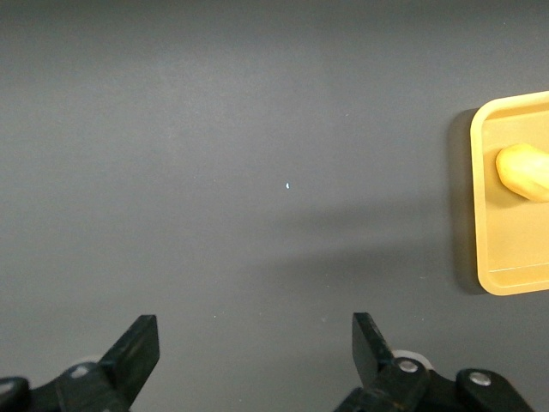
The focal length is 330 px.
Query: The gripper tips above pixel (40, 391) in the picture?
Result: Yes.
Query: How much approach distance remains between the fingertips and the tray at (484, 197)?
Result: 27.3 centimeters along the approach axis.
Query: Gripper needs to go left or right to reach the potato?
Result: The answer is right.
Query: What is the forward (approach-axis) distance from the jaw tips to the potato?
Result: 24.6 centimeters in the pointing direction.
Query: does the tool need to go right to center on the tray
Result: Yes.
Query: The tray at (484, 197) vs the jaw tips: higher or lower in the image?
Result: In the image, the tray at (484, 197) appears higher than the jaw tips.
